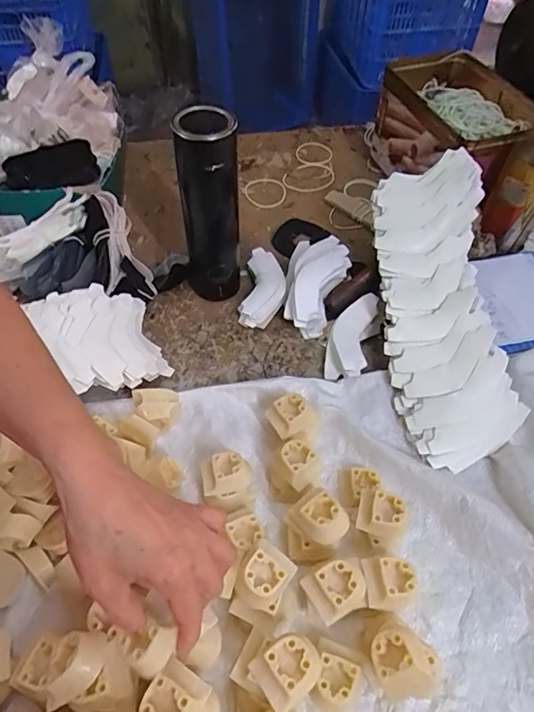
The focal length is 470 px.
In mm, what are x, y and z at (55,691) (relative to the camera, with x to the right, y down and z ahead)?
(-140, 222, 312)

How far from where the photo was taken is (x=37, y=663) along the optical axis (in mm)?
348

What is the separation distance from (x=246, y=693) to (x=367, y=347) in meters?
0.373

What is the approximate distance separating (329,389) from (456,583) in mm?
223

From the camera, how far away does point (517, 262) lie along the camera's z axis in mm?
646

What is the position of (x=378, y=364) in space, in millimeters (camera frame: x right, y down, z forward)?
(136, 11, 574)

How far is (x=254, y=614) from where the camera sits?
1.236ft

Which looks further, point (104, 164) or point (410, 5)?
point (410, 5)

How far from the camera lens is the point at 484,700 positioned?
37.5 centimetres

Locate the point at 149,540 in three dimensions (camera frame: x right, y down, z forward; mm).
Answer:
(-68, 107, 276)

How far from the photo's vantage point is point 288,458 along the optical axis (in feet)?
1.466

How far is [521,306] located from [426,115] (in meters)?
0.282

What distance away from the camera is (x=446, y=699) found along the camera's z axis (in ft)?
1.228

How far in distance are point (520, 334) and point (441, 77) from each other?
17.41 inches

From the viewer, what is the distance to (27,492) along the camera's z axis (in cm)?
41.6

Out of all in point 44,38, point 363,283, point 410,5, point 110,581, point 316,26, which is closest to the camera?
point 110,581

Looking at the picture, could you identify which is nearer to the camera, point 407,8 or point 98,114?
point 98,114

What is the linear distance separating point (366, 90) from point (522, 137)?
1279 mm

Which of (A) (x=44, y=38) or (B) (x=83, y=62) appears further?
(A) (x=44, y=38)

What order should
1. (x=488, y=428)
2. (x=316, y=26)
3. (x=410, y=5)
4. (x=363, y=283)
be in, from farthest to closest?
1. (x=316, y=26)
2. (x=410, y=5)
3. (x=363, y=283)
4. (x=488, y=428)

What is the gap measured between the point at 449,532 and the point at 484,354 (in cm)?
19.4

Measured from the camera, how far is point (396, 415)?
51.9 cm

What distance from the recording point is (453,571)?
16.94 inches
